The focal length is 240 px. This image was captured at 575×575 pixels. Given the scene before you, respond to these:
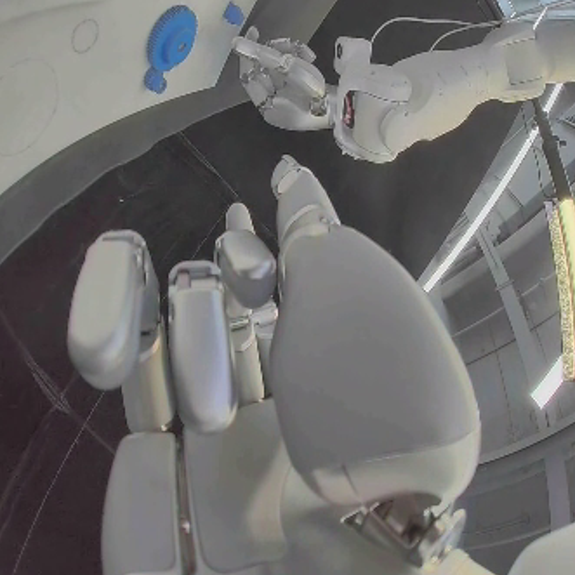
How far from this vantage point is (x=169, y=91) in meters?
0.244

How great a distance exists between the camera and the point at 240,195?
82.2 centimetres

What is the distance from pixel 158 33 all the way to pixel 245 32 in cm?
20.4

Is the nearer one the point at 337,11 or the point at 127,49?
the point at 127,49

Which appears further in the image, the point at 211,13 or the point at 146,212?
the point at 146,212

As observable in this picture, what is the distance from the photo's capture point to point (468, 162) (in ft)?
3.270

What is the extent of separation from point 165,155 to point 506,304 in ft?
9.228

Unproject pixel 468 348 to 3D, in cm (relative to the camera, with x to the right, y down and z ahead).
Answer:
(208.9, 62.8, 223.1)

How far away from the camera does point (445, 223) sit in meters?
1.161

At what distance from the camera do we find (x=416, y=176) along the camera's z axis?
1043 mm

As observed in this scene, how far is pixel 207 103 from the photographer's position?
36.6 cm

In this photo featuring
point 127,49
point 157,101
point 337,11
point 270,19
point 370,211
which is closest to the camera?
point 127,49

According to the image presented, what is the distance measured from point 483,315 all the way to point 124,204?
3.179 m

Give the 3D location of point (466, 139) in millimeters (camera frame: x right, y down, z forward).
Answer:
(975, -628, 940)

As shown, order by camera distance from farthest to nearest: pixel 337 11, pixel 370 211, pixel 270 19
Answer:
pixel 370 211 > pixel 337 11 > pixel 270 19

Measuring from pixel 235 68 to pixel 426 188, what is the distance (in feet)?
3.659

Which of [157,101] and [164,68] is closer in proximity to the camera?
[164,68]

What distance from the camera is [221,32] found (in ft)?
0.781

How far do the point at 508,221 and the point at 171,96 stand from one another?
350.1cm

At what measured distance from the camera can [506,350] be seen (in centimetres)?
186.7

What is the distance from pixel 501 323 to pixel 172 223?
3.095 meters

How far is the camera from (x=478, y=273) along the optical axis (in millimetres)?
2247

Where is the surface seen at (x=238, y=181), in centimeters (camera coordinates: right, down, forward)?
(-18.0, -30.6, 81.1)
